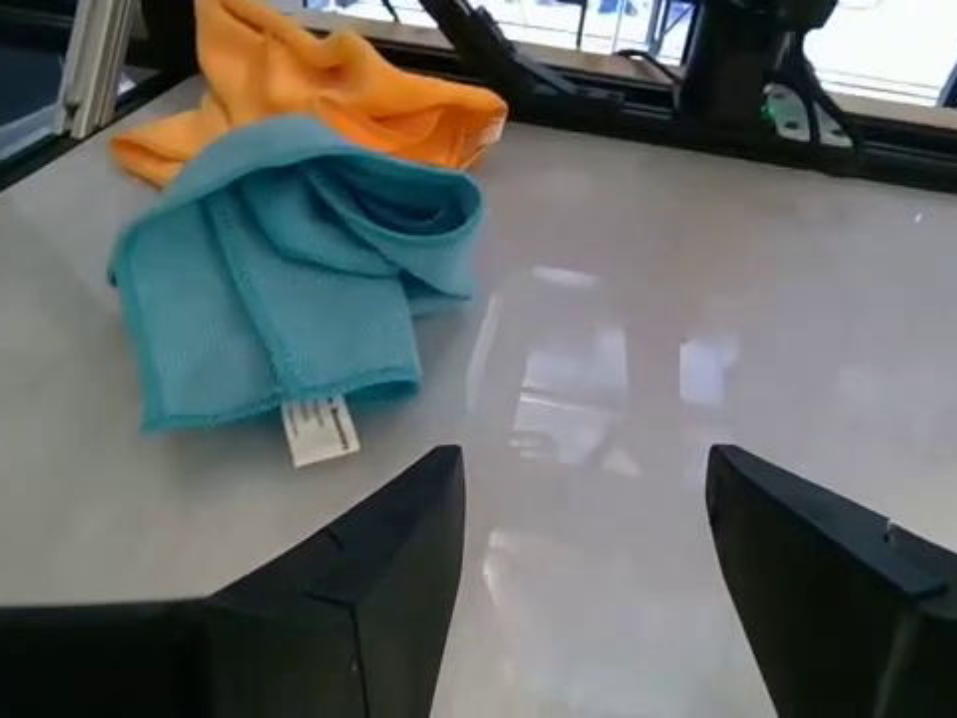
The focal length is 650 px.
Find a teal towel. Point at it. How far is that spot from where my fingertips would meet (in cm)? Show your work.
Where the fingertips would meet: pixel (593, 472), depth ≈ 10.9 cm
Teal towel: pixel (306, 238), depth ≈ 22.5 cm
Ahead = object depth - fingertip depth = 22.5 - 10.9 = 11.6 cm
Right of the fingertips ≈ -8.9 cm
Down from the fingertips ≈ -6.2 cm
Total distance = √(ahead² + right² + down²) = √(11.6² + (-8.9)² + (-6.2)²) = 15.9 cm
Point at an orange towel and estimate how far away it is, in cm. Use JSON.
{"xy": [278, 70], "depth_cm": 34.2}
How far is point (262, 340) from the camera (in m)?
0.205
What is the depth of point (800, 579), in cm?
7.6
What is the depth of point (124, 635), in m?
0.035
